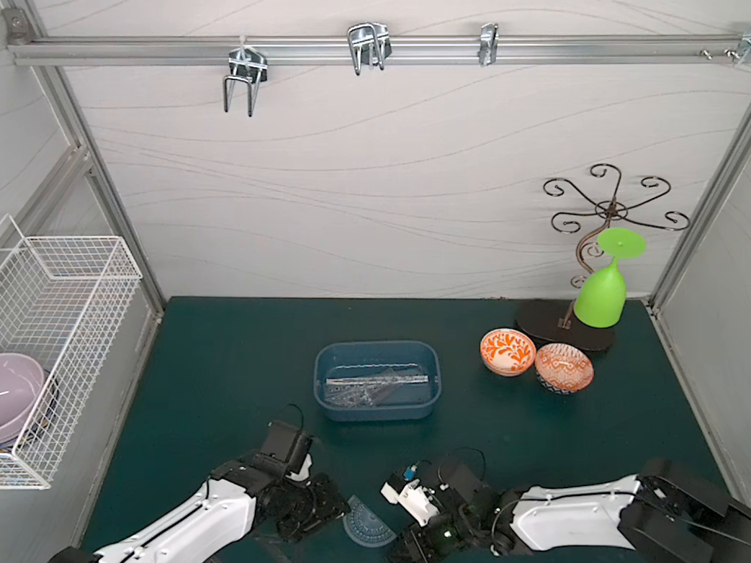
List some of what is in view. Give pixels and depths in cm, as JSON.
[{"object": "blue plastic storage box", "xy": [354, 380], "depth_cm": 107.8}, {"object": "long thin clear ruler", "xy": [369, 380], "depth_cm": 107.6}, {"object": "clear stencil template ruler", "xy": [364, 392], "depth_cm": 106.4}, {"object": "small clear triangle ruler", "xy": [292, 554], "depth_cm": 86.8}, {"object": "green plastic goblet", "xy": [602, 298], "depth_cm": 92.8}, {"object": "black metal cup stand", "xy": [554, 323], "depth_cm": 117.3}]
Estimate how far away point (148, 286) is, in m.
1.190
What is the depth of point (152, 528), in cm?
51.2
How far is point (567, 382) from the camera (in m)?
1.079
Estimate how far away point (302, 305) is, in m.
1.226
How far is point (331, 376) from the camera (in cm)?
109.2
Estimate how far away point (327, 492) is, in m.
0.792
